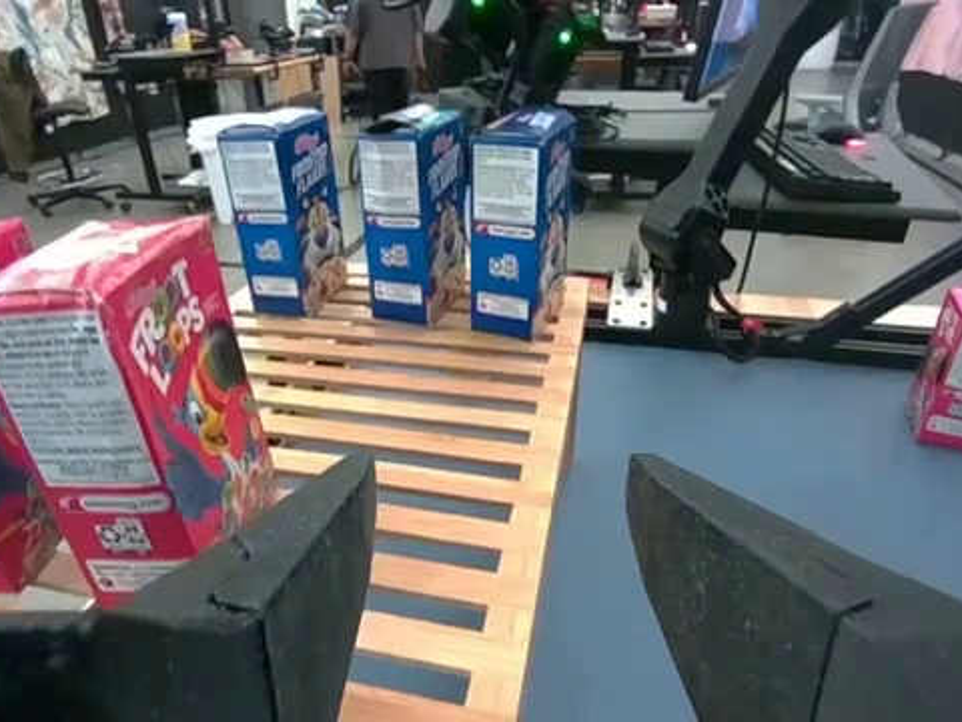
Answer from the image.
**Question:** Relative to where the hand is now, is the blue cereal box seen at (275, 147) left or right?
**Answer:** Left.

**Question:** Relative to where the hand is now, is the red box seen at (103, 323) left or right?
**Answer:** Left.

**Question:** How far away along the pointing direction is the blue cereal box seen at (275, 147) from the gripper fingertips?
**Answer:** 0.302 m.

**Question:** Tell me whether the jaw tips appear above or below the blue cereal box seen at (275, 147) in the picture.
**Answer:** Below.

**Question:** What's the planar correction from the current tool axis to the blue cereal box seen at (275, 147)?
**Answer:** Left: 0.110 m, up: 0.047 m.

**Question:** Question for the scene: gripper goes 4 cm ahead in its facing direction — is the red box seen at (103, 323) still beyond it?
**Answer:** Yes.

